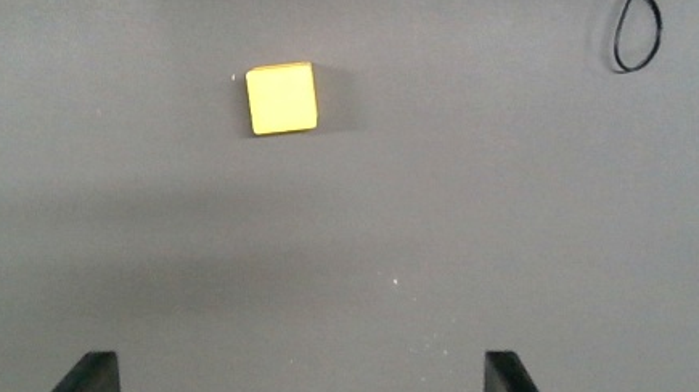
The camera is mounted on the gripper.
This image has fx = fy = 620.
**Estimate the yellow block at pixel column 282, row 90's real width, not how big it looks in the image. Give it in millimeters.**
52

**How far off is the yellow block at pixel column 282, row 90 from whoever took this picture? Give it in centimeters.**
49.3

